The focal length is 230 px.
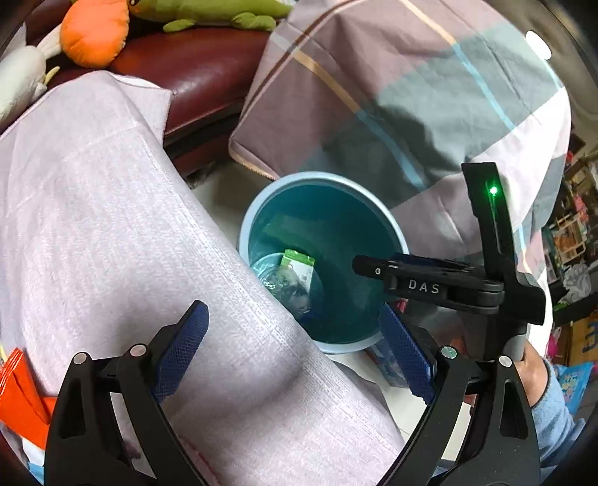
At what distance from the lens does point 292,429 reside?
0.412 feet

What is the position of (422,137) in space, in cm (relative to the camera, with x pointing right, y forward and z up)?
(17.7, 25.2, 14.3)

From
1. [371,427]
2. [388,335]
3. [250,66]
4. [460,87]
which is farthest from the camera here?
[250,66]

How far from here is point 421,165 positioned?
28.5 centimetres

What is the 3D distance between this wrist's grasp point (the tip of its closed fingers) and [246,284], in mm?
46

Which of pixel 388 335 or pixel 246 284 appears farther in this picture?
pixel 246 284

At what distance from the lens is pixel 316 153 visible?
371 mm

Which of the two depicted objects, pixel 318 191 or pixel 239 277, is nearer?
pixel 239 277

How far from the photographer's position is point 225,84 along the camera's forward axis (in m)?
0.412

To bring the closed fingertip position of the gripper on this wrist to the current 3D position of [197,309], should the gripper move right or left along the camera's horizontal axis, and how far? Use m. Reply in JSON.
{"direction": "left", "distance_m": 0.044}

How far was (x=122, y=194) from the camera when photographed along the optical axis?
0.152 meters

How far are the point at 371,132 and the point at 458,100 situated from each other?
0.150 m

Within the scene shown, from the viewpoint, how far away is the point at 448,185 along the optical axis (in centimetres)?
26.1

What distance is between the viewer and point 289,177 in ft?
0.948

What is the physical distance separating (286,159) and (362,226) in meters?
0.174

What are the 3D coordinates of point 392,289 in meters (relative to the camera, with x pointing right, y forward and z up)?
(0.069, 0.146, -0.032)

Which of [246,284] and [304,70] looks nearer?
[246,284]

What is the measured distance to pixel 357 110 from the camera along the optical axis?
280 mm

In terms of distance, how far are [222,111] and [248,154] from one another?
187 millimetres

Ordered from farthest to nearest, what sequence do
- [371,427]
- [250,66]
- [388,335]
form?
[250,66], [371,427], [388,335]

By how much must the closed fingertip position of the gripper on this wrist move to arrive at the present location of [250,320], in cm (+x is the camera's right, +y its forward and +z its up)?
(-2.9, 2.0, -1.9)

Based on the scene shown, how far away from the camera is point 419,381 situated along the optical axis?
0.064m

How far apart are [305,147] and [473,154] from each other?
0.273 meters

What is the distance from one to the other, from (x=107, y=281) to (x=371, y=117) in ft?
1.158

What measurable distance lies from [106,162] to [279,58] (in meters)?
0.277

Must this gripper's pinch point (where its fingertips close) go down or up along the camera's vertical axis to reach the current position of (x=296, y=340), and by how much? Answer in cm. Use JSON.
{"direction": "down", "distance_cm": 3.6}

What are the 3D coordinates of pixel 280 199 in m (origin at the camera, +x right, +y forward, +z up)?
(-0.016, 0.305, 0.059)
